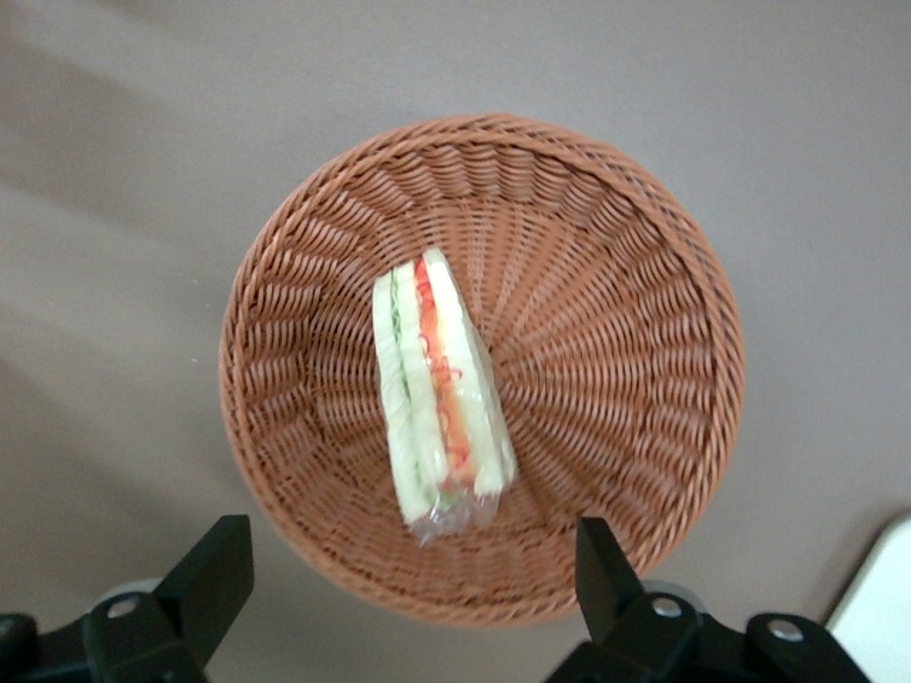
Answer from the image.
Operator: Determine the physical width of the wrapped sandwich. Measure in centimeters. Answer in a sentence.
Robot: The wrapped sandwich measures 5.5 cm across.
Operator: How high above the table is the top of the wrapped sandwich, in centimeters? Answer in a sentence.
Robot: The top of the wrapped sandwich is 12.8 cm above the table.
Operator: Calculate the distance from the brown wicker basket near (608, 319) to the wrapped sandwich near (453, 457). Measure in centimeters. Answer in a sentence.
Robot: distance from the brown wicker basket near (608, 319) to the wrapped sandwich near (453, 457) is roughly 14.6 cm
